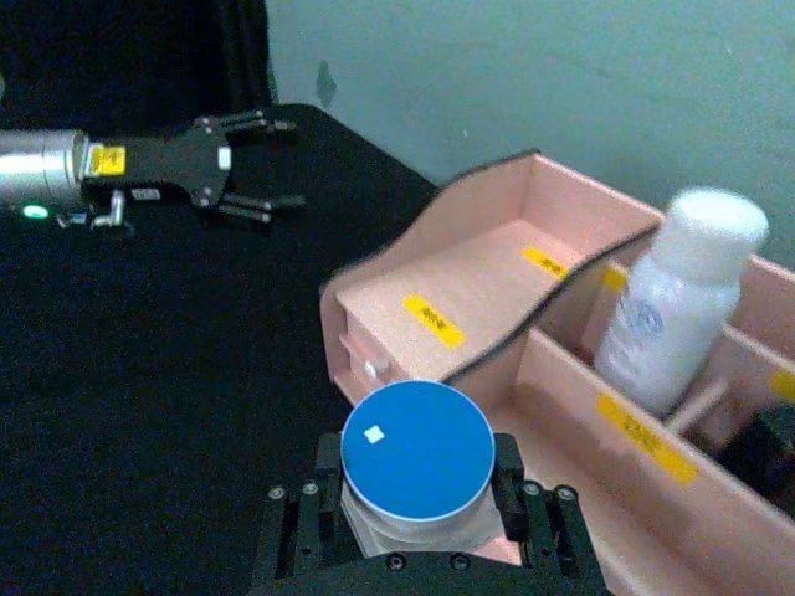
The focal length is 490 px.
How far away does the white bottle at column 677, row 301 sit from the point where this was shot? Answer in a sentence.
Relative to the camera, the white bottle at column 677, row 301 sits at a depth of 20.2 centimeters.
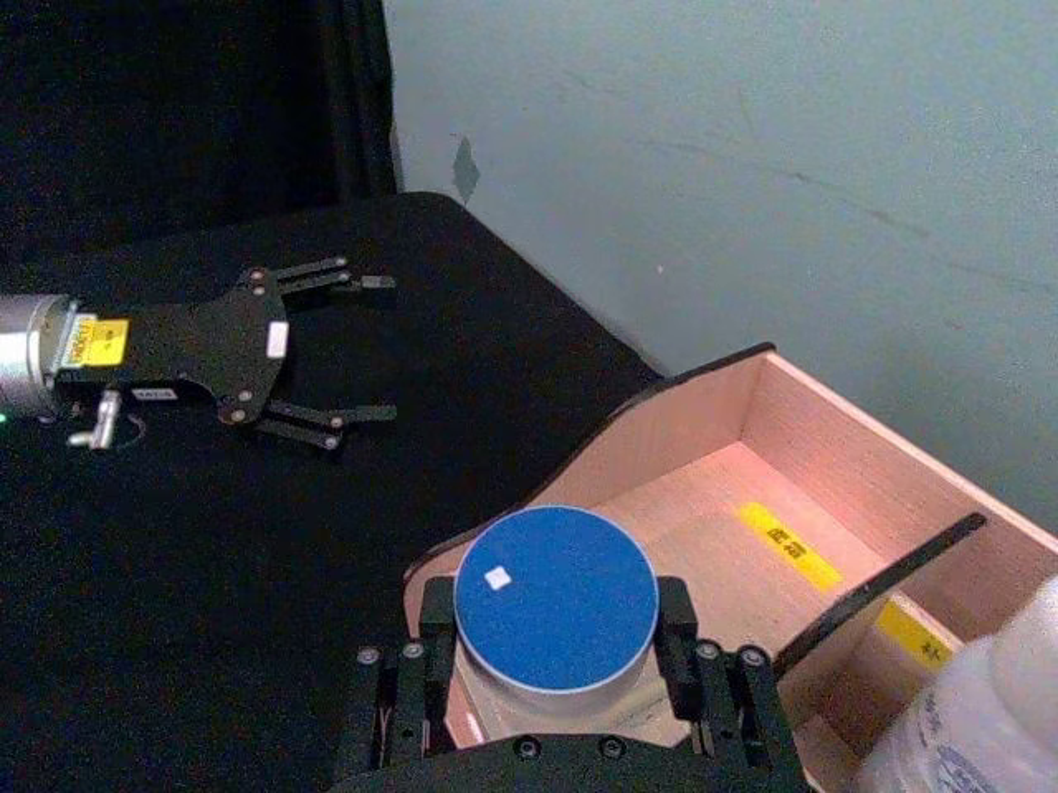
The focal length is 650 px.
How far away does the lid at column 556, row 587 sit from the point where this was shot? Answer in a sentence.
Relative to the camera, the lid at column 556, row 587 sits at a depth of 15.0 centimeters.
